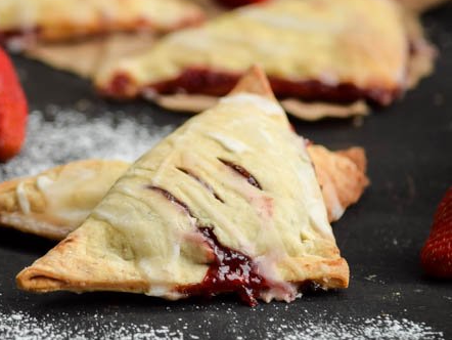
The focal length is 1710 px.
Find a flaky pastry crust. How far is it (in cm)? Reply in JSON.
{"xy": [208, 215], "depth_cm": 53.9}
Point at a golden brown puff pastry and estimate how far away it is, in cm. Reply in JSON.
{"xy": [93, 181], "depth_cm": 57.2}
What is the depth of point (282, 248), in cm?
53.8
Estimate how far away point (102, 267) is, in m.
0.525
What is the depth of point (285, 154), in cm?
56.6
